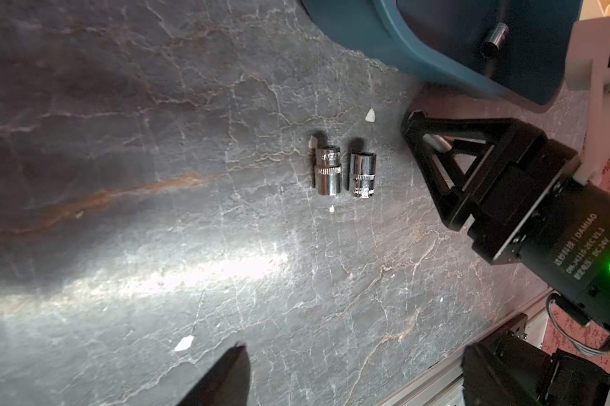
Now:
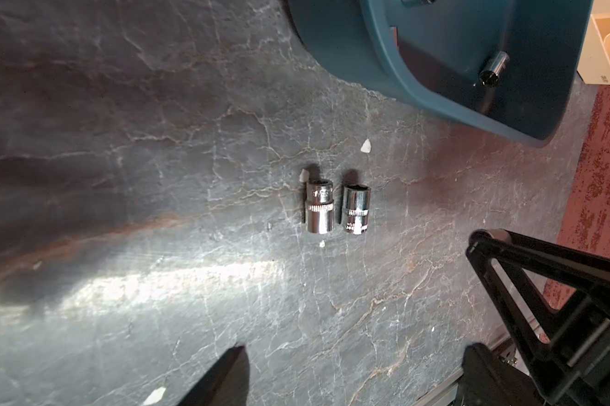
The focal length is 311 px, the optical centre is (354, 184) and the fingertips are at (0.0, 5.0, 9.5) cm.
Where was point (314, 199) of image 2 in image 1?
[323, 163]
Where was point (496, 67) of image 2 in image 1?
[496, 38]
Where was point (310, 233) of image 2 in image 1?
[320, 196]
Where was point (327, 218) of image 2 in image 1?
[336, 180]
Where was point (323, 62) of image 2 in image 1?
[327, 31]
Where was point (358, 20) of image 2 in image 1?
out of view
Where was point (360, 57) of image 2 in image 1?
[364, 20]
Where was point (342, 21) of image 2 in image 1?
out of view
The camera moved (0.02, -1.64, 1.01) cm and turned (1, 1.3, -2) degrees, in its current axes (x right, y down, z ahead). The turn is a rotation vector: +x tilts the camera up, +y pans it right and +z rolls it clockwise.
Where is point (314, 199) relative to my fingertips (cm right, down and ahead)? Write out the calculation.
Same point in image 1: (323, 163)
Lens distortion: small
With the camera's turn undone = (323, 163) rotated by (-1, -1.3, 2) degrees = (317, 167)
Parallax in y = 167 − 199 = -32 px
Pixels from centre = 167 − 184 = -17 px
Depth = (focal length × move down − pixels from centre × move ahead) ÷ parallax = (311 × (-1.64) − (-17) × 1.01) ÷ (-32) = (-510.04 − (-17.17)) ÷ (-32) = -492.87 ÷ (-32) = 15.4 cm
Right of the camera = (x − centre x) × depth ÷ focal length = (314 − 354) × 15.4 ÷ 311 = -2.0 cm
Down from the camera = (y − centre y) × depth ÷ focal length = (199 − 184) × 15.4 ÷ 311 = 0.7 cm
From the fingertips = (right, down, depth) − fingertips = (-2.0, 0.7, 15.4) − (0.0, 5.0, 9.5) = (-2.0, -4.3, 5.9) cm
Between the fingers? no
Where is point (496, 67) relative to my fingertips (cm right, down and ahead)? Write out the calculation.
Same point in image 1: (496, 38)
Lens distortion: small, but non-square pixels can throw off triangulation
Estimated depth ≈ 26.1 cm
Right of the camera ≈ 12.0 cm
Down from the camera ≈ -9.3 cm
From the fingertips = (right, down, depth) − fingertips = (12.0, -9.3, 26.1) − (0.0, 5.0, 9.5) = (12.0, -14.3, 16.6) cm
Between the fingers? no
